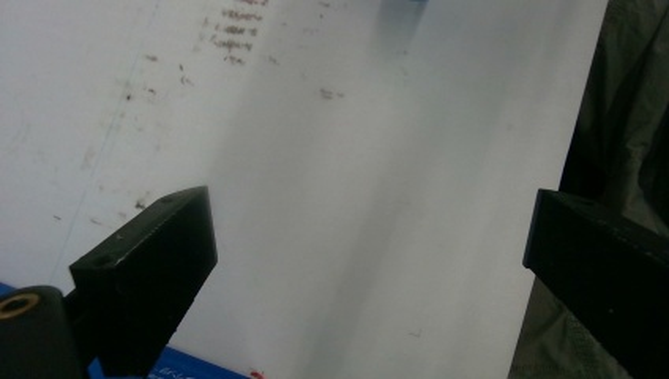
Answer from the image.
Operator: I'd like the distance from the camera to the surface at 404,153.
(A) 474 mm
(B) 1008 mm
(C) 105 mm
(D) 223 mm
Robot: (D)
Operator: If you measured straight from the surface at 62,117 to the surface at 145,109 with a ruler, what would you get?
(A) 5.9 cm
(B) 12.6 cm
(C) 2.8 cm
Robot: (A)
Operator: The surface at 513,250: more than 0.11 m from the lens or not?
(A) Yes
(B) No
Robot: (A)
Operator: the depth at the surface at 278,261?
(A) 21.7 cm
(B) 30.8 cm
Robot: (A)
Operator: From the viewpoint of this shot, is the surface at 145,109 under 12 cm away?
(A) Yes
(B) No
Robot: (B)
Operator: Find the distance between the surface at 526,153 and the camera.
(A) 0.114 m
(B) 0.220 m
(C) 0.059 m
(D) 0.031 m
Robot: (B)
